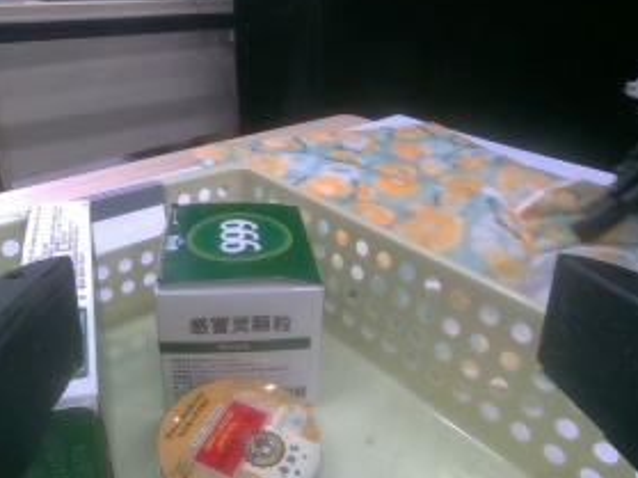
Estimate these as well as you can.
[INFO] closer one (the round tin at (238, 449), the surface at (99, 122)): the round tin at (238, 449)
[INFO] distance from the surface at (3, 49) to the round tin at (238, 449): 1.456 m
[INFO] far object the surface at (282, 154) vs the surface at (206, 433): the surface at (282, 154)
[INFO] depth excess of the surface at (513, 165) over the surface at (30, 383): 0.537 m
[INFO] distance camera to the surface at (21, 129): 1.359 m
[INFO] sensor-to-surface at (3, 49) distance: 1.248 m
